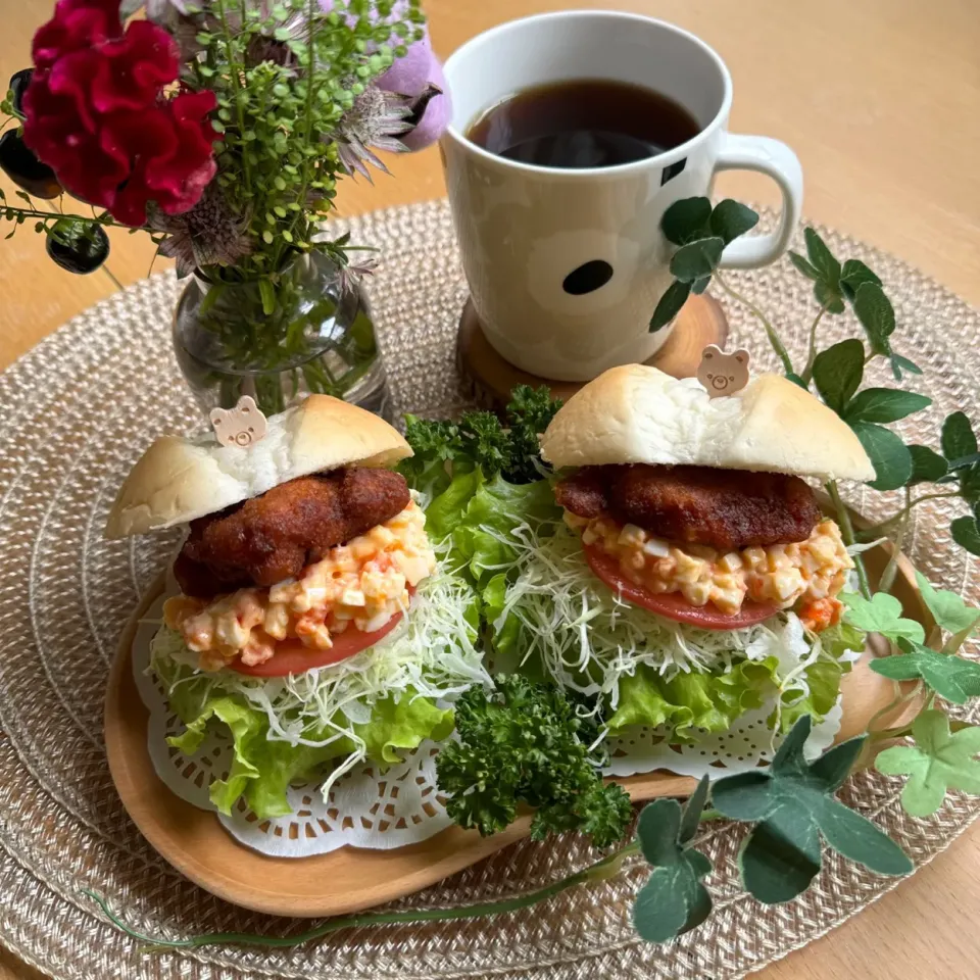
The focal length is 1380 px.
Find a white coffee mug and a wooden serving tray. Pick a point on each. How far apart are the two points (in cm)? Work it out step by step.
White coffee mug: at (592, 203), depth ≈ 40.7 cm
Wooden serving tray: at (369, 867), depth ≈ 38.1 cm
Offset in the image plane ≈ 19.9 cm
Depth offset = 40.7 − 38.1 = 2.6 cm
Total distance = √(offset in the image plane² + depth offset²) = √(19.9² + 2.6²) = 20.1 cm
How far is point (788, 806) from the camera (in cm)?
34.1
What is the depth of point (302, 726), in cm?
39.2
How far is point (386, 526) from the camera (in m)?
0.405
